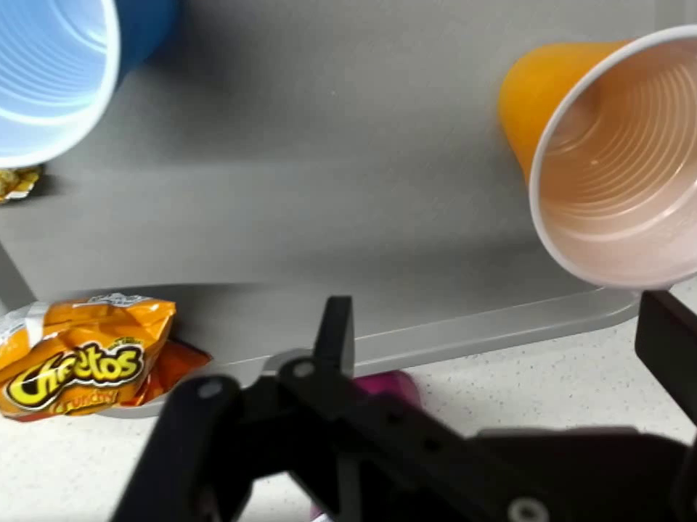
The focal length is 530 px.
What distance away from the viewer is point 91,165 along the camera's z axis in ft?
0.97

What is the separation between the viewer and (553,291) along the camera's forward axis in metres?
0.32

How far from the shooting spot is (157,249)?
31.7cm

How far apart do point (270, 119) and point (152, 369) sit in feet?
0.50

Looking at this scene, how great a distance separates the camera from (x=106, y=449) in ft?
1.29

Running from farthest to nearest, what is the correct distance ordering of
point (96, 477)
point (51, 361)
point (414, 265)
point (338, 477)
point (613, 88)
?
point (96, 477) > point (414, 265) > point (51, 361) > point (613, 88) > point (338, 477)

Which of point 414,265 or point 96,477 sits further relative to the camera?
point 96,477

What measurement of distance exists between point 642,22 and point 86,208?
0.30 meters

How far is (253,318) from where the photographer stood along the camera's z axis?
33.8 cm

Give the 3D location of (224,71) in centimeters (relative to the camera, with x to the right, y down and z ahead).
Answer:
(-6.0, -9.3, 26.8)

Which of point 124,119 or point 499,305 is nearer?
point 124,119

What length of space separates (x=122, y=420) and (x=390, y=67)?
29.4cm

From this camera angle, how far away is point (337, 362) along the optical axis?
12.7 centimetres

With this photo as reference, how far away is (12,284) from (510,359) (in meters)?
0.31

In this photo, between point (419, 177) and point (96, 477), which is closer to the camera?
point (419, 177)

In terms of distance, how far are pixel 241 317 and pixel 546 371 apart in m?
0.20

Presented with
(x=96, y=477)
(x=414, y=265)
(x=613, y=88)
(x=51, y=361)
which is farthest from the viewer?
(x=96, y=477)

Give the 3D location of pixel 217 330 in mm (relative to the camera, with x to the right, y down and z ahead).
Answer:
(-82, 44, 343)

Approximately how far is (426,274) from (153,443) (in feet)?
0.78

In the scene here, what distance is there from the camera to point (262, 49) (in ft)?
0.86

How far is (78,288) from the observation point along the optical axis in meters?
0.33

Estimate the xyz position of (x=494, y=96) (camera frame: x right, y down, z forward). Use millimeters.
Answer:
(75, -84, 268)

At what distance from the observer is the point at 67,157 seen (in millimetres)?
293
